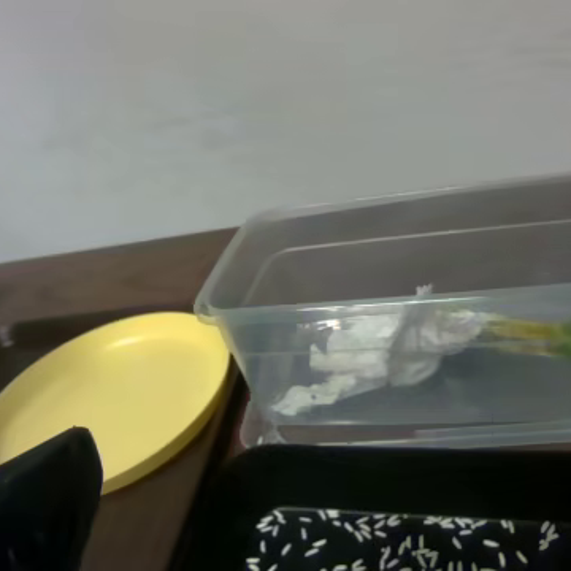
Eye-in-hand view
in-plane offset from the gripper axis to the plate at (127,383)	17.1 cm to the left; 16.7 cm down
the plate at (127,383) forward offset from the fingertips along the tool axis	26.1 cm
